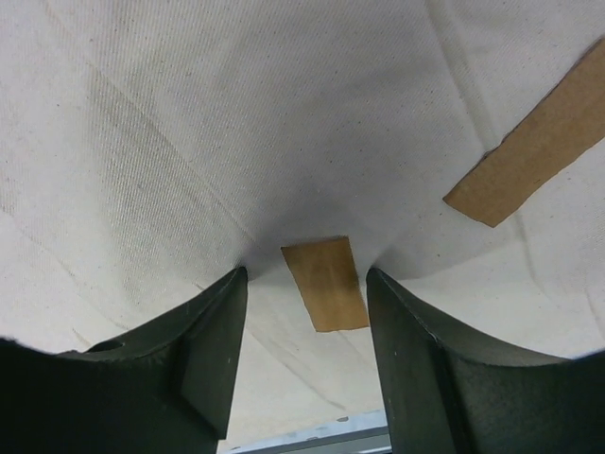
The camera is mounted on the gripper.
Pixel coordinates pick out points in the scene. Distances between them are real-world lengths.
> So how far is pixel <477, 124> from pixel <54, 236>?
Approximately 146 millimetres
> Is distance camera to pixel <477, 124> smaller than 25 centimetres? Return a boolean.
True
